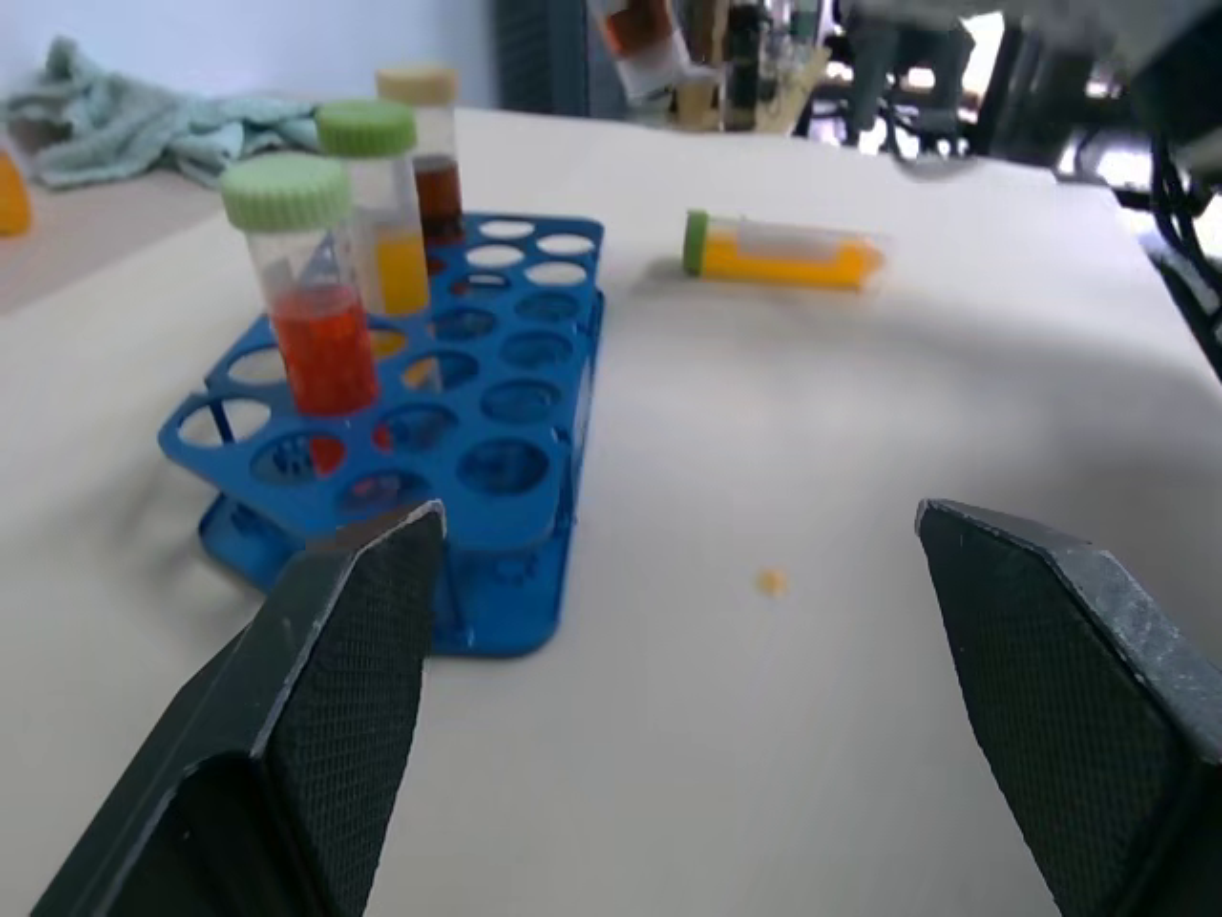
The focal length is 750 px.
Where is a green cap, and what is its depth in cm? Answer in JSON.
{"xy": [281, 191], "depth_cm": 20.0}
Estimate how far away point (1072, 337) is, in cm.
39.1
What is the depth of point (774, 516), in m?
0.272
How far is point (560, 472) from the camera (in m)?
0.224
